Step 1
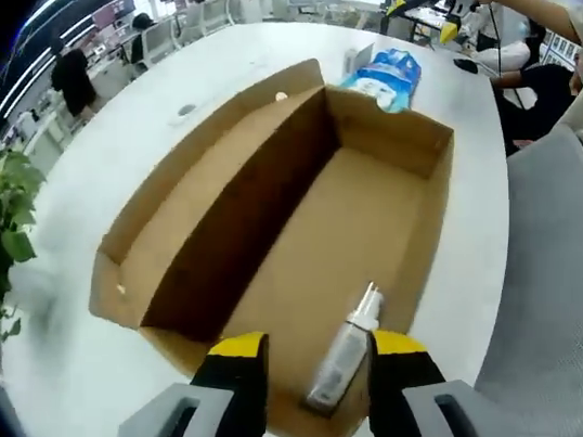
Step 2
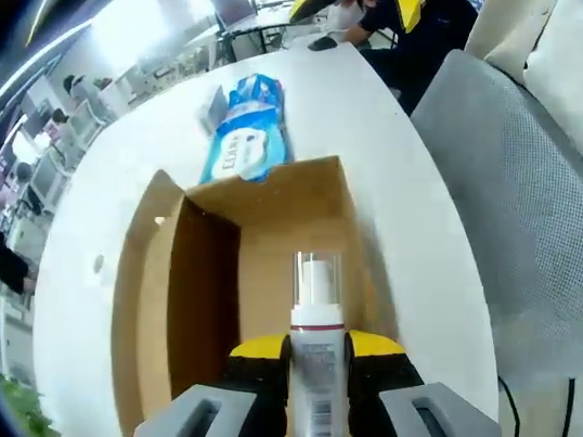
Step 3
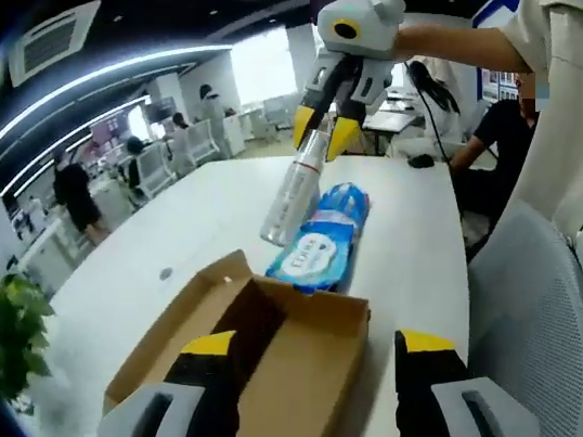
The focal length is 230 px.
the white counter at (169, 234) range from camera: 24.8 inches
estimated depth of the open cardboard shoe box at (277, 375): 9.6 inches
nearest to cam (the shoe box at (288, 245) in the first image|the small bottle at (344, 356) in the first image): the small bottle
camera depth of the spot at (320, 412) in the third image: 7.5 inches
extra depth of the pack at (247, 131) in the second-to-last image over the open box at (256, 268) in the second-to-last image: 3.1 inches
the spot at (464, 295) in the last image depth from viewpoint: 10.5 inches
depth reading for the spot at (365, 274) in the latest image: 14.2 inches
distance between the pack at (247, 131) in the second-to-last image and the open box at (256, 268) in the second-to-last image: 8.1 inches
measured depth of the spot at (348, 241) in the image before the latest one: 9.2 inches
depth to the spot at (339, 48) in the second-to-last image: 22.2 inches
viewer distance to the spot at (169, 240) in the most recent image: 23.6 inches
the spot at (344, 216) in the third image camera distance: 17.4 inches
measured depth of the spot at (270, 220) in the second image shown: 10.3 inches
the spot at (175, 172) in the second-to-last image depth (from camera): 15.0 inches
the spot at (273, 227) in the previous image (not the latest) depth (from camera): 10.6 inches
